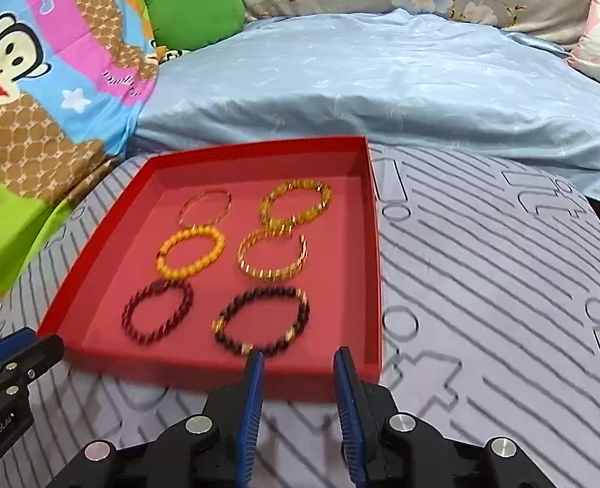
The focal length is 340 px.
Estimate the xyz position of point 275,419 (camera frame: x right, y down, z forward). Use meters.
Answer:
(-0.015, 0.104, 0.182)

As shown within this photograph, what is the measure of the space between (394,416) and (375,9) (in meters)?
1.251

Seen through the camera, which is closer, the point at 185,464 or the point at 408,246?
the point at 185,464

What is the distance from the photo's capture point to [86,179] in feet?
1.476

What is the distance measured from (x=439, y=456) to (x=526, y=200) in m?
0.327

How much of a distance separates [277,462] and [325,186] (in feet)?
0.804

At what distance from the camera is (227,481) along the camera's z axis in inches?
2.27

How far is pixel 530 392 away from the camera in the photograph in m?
0.164

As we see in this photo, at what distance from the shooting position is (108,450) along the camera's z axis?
0.058 meters

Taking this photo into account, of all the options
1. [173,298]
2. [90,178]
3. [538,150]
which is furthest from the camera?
[90,178]

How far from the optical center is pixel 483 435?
0.153 meters

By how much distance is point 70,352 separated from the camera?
0.603ft

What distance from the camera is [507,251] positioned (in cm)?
24.9

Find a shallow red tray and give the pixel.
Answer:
(374, 260)

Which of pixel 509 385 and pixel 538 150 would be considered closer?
pixel 509 385

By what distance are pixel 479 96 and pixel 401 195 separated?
0.276 m

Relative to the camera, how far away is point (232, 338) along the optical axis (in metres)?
0.223

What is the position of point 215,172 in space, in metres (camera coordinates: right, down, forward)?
(-0.092, -0.080, 0.358)
